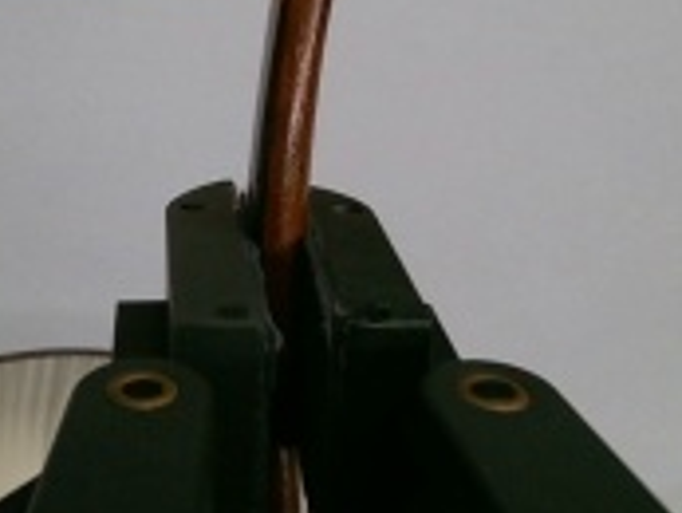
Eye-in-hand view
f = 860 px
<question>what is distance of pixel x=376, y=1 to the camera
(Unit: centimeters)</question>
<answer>approx. 32.1 centimetres</answer>
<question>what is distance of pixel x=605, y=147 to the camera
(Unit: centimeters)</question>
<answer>approx. 35.1 centimetres</answer>
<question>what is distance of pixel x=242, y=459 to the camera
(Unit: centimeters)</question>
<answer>approx. 8.3 centimetres</answer>
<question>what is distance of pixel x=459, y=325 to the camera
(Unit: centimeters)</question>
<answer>approx. 27.8 centimetres</answer>
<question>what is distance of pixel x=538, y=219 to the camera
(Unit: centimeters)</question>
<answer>approx. 31.6 centimetres</answer>
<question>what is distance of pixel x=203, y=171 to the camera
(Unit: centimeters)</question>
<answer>approx. 25.2 centimetres</answer>
